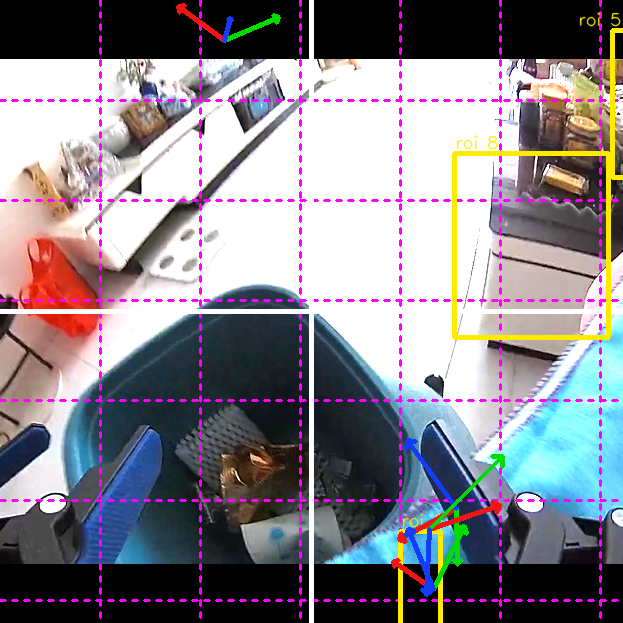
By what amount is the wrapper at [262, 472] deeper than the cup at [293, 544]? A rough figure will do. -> 51 millimeters
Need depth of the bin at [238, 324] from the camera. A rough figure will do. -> 263 millimeters
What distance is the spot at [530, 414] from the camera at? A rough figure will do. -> 114 millimeters
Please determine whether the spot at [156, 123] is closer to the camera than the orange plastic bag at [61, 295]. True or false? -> False
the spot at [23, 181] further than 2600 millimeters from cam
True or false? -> False
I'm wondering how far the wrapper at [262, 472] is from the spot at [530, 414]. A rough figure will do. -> 260 millimeters
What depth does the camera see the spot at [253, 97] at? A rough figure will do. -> 1770 millimeters
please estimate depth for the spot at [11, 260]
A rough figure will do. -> 1157 millimeters
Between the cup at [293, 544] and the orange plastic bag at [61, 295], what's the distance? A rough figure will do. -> 1326 millimeters
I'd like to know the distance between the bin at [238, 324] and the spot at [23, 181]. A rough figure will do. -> 1539 millimeters
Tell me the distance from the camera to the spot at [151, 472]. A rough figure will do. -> 100 millimeters
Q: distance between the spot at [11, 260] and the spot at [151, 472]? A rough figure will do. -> 1624 millimeters
